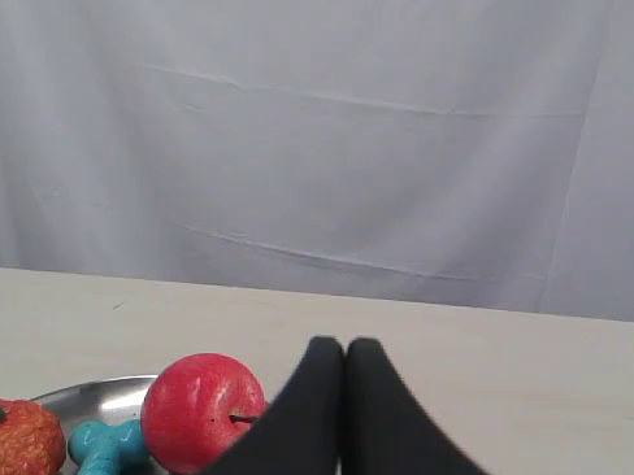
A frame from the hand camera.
How far is the plate at <98, 396> from me, looking through this camera?
Answer:
roughly 0.525 m
does point <40, 205> sit further than 1.7 m away from the lens
True or false?
Answer:
false
From this vantage point, how far off is point <633, 225>?
Answer:
roughly 0.966 m
